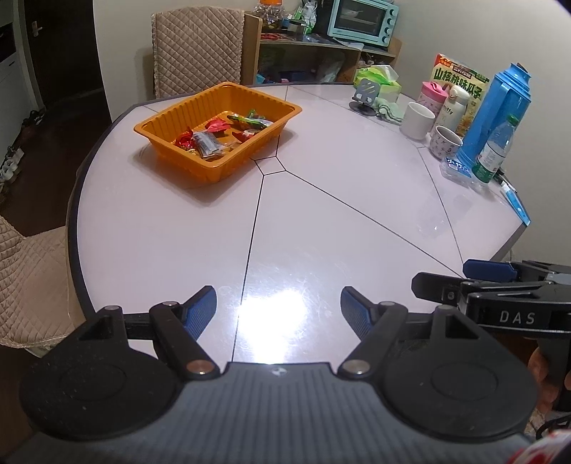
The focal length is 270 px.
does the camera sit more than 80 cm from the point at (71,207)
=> nope
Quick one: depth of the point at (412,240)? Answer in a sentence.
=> I'd say 42.4 cm.
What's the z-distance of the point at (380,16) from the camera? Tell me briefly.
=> Somewhere near 109.5 cm.
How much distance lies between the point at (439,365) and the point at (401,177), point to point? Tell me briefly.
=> Just about 54.6 cm.
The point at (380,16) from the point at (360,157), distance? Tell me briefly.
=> Roughly 125.4 cm in a straight line.
